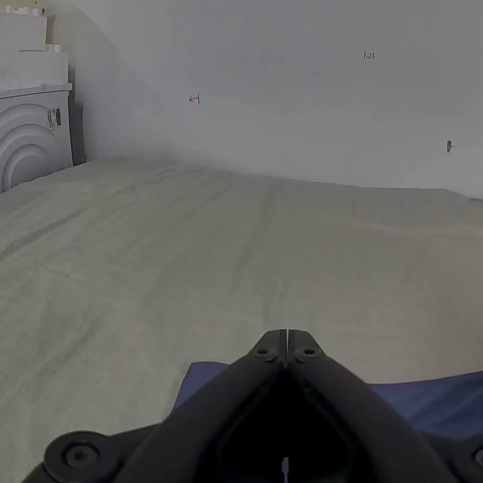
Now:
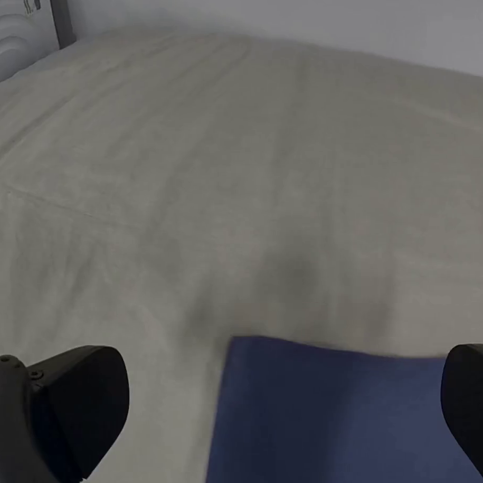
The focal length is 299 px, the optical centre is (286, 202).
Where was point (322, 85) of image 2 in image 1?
[283, 212]
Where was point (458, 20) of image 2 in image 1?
[405, 143]
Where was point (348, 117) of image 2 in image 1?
[298, 235]
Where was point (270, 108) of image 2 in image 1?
[239, 230]
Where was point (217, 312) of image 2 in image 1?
[185, 350]
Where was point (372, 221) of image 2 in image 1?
[302, 302]
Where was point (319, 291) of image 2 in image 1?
[255, 342]
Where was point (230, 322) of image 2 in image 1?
[194, 355]
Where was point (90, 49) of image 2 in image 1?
[100, 171]
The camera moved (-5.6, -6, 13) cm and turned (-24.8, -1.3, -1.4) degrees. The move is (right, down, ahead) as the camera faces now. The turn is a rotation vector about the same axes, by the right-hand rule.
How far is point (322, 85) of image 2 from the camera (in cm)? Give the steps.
Match in image 1: (283, 212)
Lens distortion: too large to triangulate
Depth by eye ≈ 52.1 cm
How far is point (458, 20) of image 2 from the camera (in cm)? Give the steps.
Match in image 1: (405, 143)
Lens distortion: too large to triangulate
Depth by eye ≈ 68.6 cm
